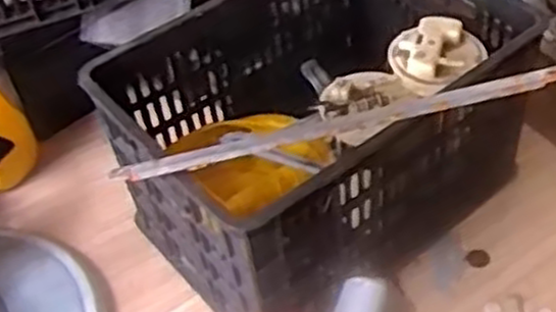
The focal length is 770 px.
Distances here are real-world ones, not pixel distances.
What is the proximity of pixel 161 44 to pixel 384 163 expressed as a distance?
1.050ft

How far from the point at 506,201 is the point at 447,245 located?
119mm

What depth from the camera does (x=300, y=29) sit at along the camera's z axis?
3.751ft

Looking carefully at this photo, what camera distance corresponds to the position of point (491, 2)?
0.980 meters

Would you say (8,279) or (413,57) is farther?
(8,279)

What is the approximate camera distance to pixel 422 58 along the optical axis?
0.893 m

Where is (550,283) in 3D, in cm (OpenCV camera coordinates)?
(35.0, 16.5, 97.1)

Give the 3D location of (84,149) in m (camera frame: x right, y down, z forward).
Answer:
(-0.301, -0.011, 1.220)

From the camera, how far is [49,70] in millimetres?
1160

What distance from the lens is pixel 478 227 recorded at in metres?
1.039

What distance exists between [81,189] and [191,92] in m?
0.239

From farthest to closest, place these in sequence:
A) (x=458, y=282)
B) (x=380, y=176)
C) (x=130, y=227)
(x=130, y=227) → (x=458, y=282) → (x=380, y=176)

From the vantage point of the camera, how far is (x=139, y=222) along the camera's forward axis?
1.089 m

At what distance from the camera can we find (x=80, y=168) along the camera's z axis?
3.878ft

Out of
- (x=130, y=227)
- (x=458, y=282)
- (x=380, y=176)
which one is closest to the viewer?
(x=380, y=176)

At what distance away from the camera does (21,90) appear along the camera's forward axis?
46.03 inches

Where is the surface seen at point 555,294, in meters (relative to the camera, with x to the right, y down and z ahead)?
(0.352, 0.176, 0.959)

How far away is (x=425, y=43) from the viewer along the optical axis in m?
0.906

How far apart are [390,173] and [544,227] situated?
28.9 centimetres

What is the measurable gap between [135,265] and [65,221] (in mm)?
135

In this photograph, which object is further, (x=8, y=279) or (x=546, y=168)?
(x=546, y=168)

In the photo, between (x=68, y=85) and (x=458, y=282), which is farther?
(x=68, y=85)

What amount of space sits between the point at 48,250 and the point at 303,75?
430 mm
